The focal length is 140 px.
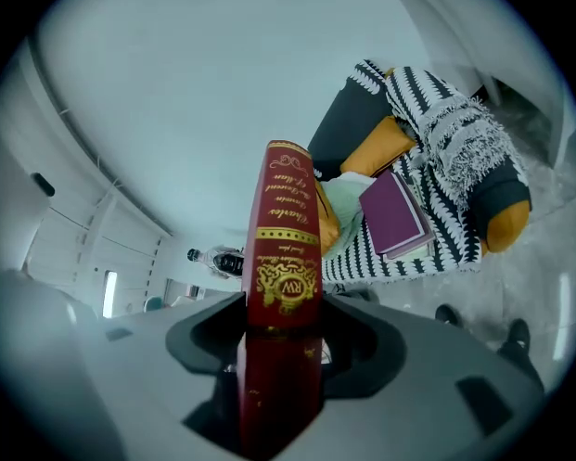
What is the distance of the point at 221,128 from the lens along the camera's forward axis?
64.8 cm

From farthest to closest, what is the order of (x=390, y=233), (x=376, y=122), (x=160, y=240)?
(x=160, y=240)
(x=376, y=122)
(x=390, y=233)

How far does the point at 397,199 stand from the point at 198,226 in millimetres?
2531

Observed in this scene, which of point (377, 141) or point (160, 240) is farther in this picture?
point (160, 240)

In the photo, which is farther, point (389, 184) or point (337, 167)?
point (337, 167)

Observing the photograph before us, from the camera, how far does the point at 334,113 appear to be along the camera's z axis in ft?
1.61

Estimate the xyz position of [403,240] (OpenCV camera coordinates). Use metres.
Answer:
(0.297, 0.027, 0.304)

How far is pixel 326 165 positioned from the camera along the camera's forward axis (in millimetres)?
733

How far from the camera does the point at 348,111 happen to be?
45.3cm

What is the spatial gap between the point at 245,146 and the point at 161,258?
3448 millimetres

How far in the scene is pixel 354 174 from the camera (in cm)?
55.1

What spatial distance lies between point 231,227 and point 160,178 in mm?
1119

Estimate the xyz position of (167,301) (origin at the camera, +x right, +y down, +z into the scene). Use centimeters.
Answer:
(-285.2, 171.8, 247.2)

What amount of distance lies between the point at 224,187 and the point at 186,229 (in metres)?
1.84

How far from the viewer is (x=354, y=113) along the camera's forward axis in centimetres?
44.8

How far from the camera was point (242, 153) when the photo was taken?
816 millimetres

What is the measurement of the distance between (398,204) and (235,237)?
237.7cm

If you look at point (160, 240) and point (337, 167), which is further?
point (160, 240)

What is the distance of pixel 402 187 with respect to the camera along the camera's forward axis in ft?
1.07

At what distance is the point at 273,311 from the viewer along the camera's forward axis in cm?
7.6

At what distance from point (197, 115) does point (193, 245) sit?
3.08 metres

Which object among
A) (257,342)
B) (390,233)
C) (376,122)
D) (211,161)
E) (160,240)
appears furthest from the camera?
(160,240)

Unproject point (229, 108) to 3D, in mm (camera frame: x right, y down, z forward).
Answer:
(-291, -619, 536)
